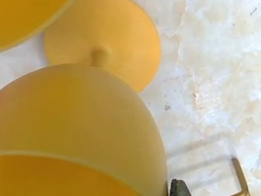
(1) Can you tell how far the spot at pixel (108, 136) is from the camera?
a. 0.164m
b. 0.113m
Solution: b.
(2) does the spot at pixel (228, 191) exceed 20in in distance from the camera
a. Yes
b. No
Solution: b.
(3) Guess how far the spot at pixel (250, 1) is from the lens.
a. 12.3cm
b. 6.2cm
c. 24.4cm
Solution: c.
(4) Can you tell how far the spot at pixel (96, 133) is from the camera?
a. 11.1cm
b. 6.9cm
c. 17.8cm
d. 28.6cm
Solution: a.
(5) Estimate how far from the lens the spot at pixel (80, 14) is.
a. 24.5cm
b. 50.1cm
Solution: a.
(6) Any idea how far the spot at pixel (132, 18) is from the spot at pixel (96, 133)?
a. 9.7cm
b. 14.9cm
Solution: b.
